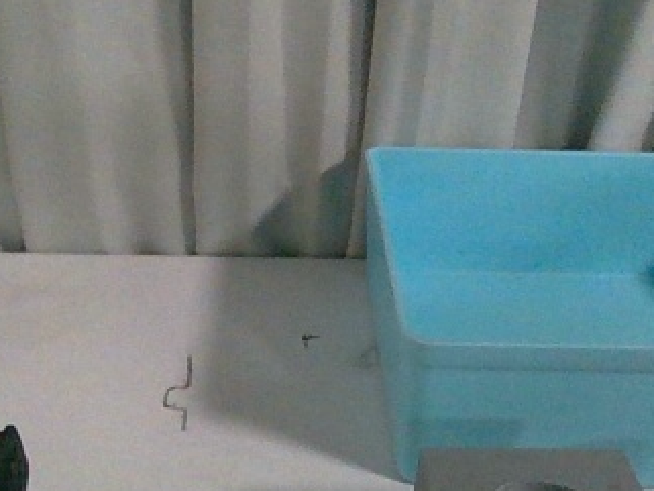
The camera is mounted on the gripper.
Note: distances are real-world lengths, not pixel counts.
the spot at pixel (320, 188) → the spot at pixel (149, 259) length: 14.7 cm
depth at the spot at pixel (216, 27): 53.4 cm
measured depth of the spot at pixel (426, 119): 58.2 cm
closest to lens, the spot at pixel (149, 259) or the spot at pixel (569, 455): the spot at pixel (569, 455)
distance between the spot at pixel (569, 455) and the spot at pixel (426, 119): 28.8 cm
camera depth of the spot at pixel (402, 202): 60.9 cm
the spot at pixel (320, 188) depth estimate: 62.0 cm
